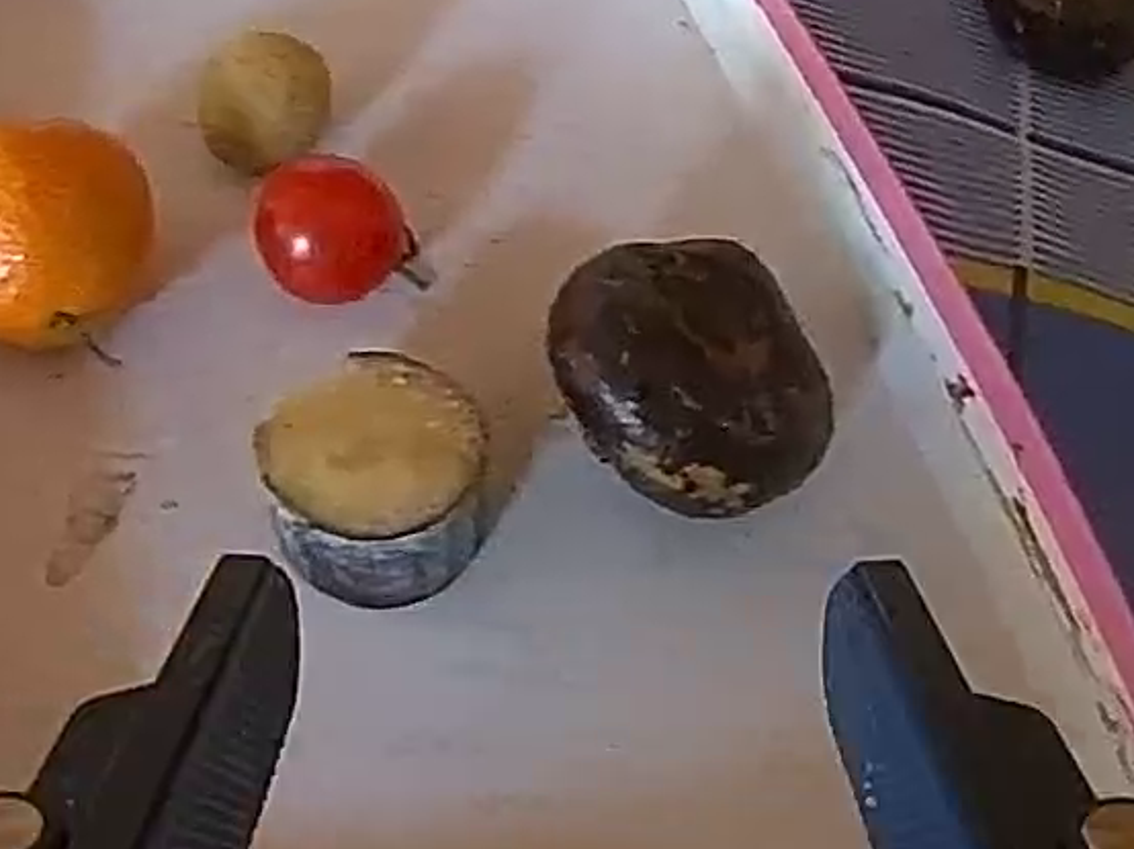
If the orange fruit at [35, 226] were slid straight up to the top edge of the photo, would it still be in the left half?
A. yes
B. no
A
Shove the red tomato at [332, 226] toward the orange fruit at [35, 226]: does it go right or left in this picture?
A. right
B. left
B
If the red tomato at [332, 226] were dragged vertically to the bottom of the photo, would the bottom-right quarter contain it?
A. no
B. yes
A
